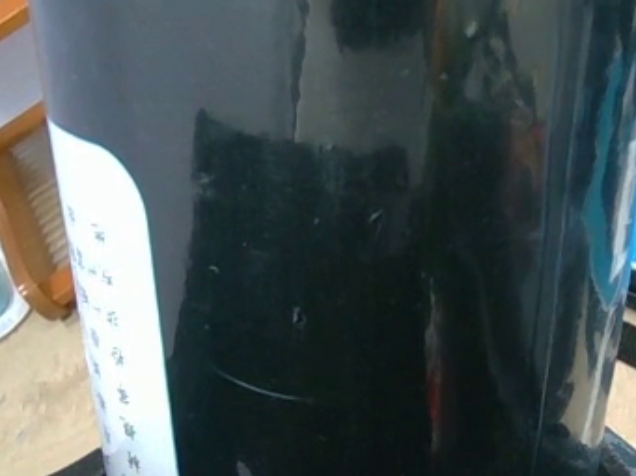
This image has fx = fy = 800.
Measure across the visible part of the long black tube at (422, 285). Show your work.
Physical size ≈ 5.7 cm
Edges: (77, 285), (625, 285)
Apparent size = 625 - 77 = 548 px
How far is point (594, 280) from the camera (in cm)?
8.2
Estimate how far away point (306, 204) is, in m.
0.067
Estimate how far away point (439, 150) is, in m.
0.066
